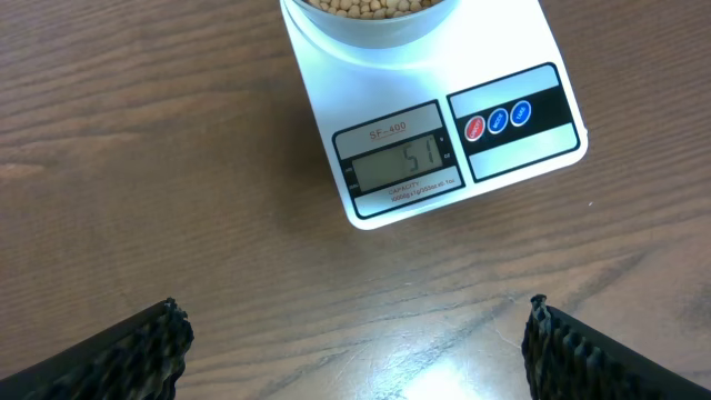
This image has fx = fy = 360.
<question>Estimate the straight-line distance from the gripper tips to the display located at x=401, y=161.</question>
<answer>0.137 metres</answer>
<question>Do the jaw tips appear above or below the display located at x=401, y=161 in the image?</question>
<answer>below</answer>
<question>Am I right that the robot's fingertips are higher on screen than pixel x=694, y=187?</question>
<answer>no</answer>
